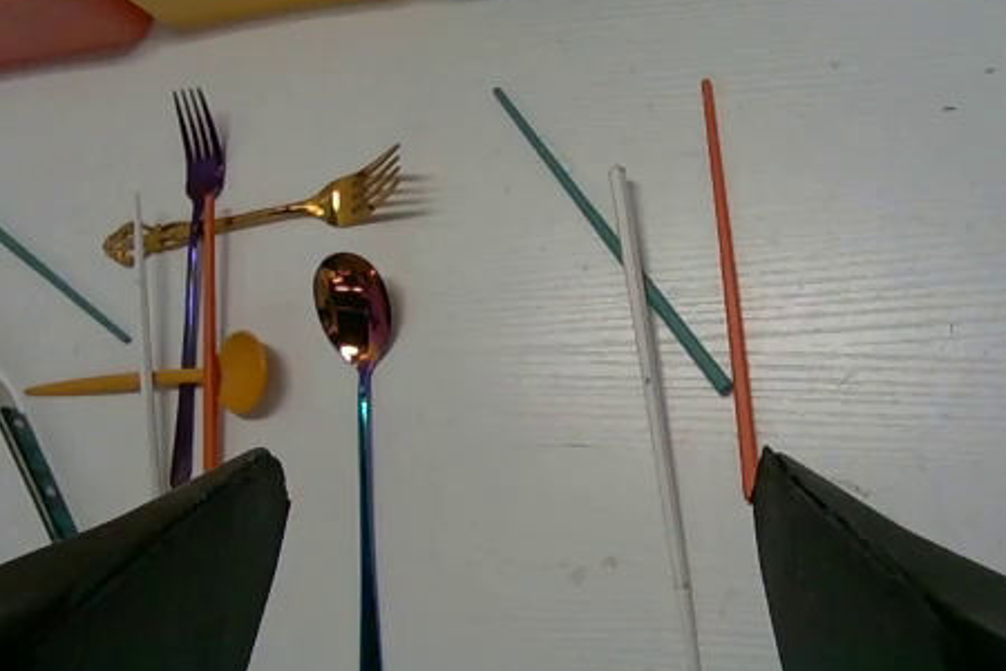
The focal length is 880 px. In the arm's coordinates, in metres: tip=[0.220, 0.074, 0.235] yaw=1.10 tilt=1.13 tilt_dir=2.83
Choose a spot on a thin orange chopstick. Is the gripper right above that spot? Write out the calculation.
Thin orange chopstick: pixel (712, 108)
Where the gripper would land: (723, 528)
Error right in the picture ≈ 0.002 m
Error up in the picture ≈ 0.184 m
Picture right, in the arm's axes = (cos(yaw), sin(yaw)) = (cos(1.10), sin(1.10)) = (0.454, 0.891)
Picture up, in the arm's axes = (-sin(yaw), cos(yaw)) = (-0.891, 0.454)
Move = error right × picture right + error up × picture up = 0.002 × (0.454, 0.891) + 0.184 × (-0.891, 0.454) = (-0.163, 0.085) m
Goal = tip + move = (0.220, 0.074) + (-0.163, 0.085) = (0.057, 0.159) m
Distance to move = √((-0.163)² + 0.085²) = 0.184 m
Lined up (within 0.02 m)? 0.184 ≥ 0.02, so no
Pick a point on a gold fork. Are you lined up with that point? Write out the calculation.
Gold fork: pixel (354, 197)
Where the gripper would land: (723, 528)
Error right in the picture ≈ -0.177 m
Error up in the picture ≈ 0.165 m
Picture right, in the arm's axes = (cos(yaw), sin(yaw)) = (cos(1.10), sin(1.10)) = (0.454, 0.891)
Picture up, in the arm's axes = (-sin(yaw), cos(yaw)) = (-0.891, 0.454)
Move = error right × picture right + error up × picture up = -0.177 × (0.454, 0.891) + 0.165 × (-0.891, 0.454) = (-0.227, -0.083) m
Goal = tip + move = (0.220, 0.074) + (-0.227, -0.083) = (-0.007, -0.009) m
Distance to move = √((-0.227)² + (-0.083)²) = 0.242 m
Lined up (within 0.02 m)? 0.242 ≥ 0.02, so no
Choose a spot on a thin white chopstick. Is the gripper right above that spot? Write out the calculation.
Thin white chopstick: pixel (631, 242)
Where the gripper would land: (723, 528)
Error right in the picture ≈ -0.035 m
Error up in the picture ≈ 0.125 m
Picture right, in the arm's axes = (cos(yaw), sin(yaw)) = (cos(1.10), sin(1.10)) = (0.454, 0.891)
Picture up, in the arm's axes = (-sin(yaw), cos(yaw)) = (-0.891, 0.454)
Move = error right × picture right + error up × picture up = -0.035 × (0.454, 0.891) + 0.125 × (-0.891, 0.454) = (-0.127, 0.026) m
Goal = tip + move = (0.220, 0.074) + (-0.127, 0.026) = (0.093, 0.100) m
Distance to move = √((-0.127)² + 0.026²) = 0.130 m
Lined up (within 0.02 m)? 0.130 ≥ 0.02, so no
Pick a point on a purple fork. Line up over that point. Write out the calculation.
Purple fork: pixel (204, 148)
Where the gripper would land: (723, 528)
Error right in the picture ≈ -0.275 m
Error up in the picture ≈ 0.207 m
Picture right, in the arm's axes = (cos(yaw), sin(yaw)) = (cos(1.10), sin(1.10)) = (0.454, 0.891)
Picture up, in the arm's axes = (-sin(yaw), cos(yaw)) = (-0.891, 0.454)
Move = error right × picture right + error up × picture up = -0.275 × (0.454, 0.891) + 0.207 × (-0.891, 0.454) = (-0.309, -0.151) m
Goal = tip + move = (0.220, 0.074) + (-0.309, -0.151) = (-0.089, -0.077) m
Distance to move = √((-0.309)² + (-0.151)²) = 0.344 m
Lined up to begin with (within 0.02 m)? 0.344 ≥ 0.02, so no
